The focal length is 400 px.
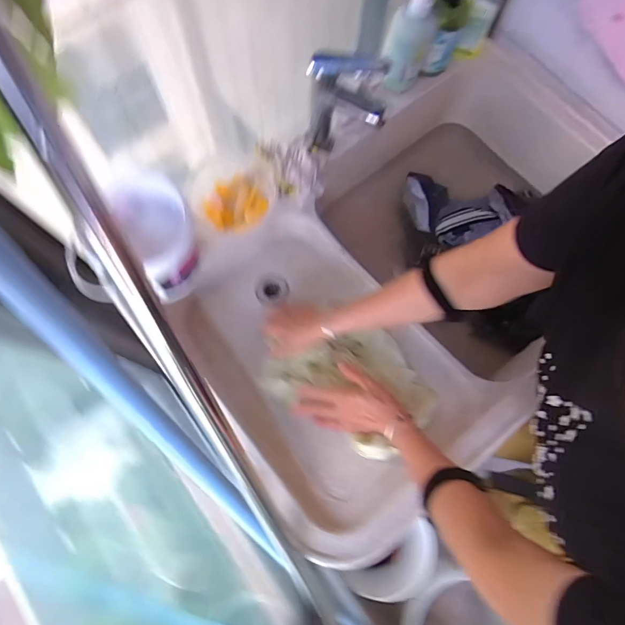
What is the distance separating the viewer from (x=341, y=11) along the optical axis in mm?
739

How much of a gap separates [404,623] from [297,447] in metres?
0.676

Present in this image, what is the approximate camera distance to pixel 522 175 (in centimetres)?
84.1

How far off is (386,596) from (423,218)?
0.911 meters

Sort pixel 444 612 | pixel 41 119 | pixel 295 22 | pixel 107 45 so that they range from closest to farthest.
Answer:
1. pixel 41 119
2. pixel 107 45
3. pixel 295 22
4. pixel 444 612

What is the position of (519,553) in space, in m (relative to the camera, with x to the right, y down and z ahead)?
(0.174, 0.203, 0.336)

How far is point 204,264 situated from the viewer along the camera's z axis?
2.334 ft

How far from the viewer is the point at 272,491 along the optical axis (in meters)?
0.535

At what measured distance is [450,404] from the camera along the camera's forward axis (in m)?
0.631

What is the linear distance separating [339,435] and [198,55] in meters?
0.716

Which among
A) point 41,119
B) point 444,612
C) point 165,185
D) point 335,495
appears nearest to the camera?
point 41,119

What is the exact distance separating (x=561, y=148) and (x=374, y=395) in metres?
0.597

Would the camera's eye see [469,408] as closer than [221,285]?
Yes

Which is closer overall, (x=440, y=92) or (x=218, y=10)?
(x=218, y=10)

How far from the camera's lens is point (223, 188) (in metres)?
0.676

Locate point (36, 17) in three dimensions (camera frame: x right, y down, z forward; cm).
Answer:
(-22.0, -23.3, 31.6)

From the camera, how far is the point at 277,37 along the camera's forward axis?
0.757 metres

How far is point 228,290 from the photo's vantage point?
73.3 centimetres

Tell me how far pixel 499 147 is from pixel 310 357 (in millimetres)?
588

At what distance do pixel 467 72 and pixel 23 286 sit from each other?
81.4 cm

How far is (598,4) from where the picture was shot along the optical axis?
65.3cm

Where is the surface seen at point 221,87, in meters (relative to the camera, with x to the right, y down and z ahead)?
(-0.180, -0.440, 0.790)

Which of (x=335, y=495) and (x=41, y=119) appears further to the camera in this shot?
(x=335, y=495)
